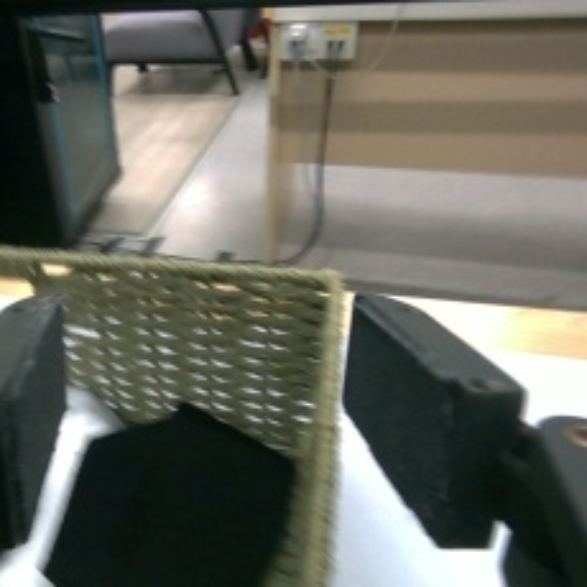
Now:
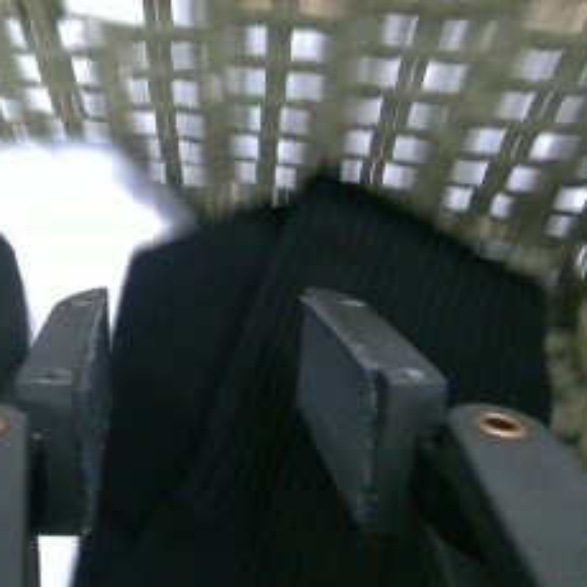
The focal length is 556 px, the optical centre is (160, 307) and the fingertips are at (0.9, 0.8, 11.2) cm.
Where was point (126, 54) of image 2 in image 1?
[90, 350]
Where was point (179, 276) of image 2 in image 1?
[112, 452]
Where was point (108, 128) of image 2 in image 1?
[85, 381]
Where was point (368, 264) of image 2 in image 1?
[208, 448]
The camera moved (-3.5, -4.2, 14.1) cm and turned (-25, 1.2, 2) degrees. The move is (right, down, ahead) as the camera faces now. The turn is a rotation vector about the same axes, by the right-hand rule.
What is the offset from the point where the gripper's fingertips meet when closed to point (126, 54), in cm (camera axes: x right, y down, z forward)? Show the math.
In image 1: (90, 350)
Lens distortion: small
Corrected for the turn = (90, 350) rotated by (25, -1.2, -2) degrees = (70, 101)
Disparity in x = 70 - 126 = -56 px
Pixels from centre = 70 - 160 = -90 px
Depth = (focal length · move right - pixels from centre · move ahead) / disparity = (556 · (-3.5) - (-90) · 14.1) / (-56) = (-1946 - (-1269)) / (-56) = -677 / (-56) = 12.1 cm
Right of the camera = (x - centre x) · depth / focal length = (126 - 160) · 12.1 / 556 = -0.7 cm
Down from the camera = (y - centre y) · depth / focal length = (54 - 307) · 12.1 / 556 = -5.5 cm
From the fingertips = (right, down, depth) - fingertips = (-0.7, -5.5, 12.1) - (0.9, 0.8, 11.2) = (-1.6, -6.3, 0.9) cm
Would closing now pinch that exact spot? no
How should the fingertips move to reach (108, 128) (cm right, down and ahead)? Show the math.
In image 1: (85, 381)
Lens distortion: small
Corrected for the turn = (85, 381) rotated by (25, -1.2, -2) degrees = (68, 135)
Disparity in x = 68 - 108 = -40 px
Pixels from centre = 68 - 160 = -92 px
Depth = (focal length · move right - pixels from centre · move ahead) / disparity = (556 · (-3.5) - (-92) · 14.1) / (-40) = (-1946 - (-1297.2)) / (-40) = -648.8 / (-40) = 16.2 cm
Right of the camera = (x - centre x) · depth / focal length = (108 - 160) · 16.2 / 556 = -1.5 cm
Down from the camera = (y - centre y) · depth / focal length = (128 - 307) · 16.2 / 556 = -5.2 cm
From the fingertips = (right, down, depth) - fingertips = (-1.5, -5.2, 16.2) - (0.9, 0.8, 11.2) = (-2.4, -6.0, 5.0) cm
Would closing now pinch that exact spot? no
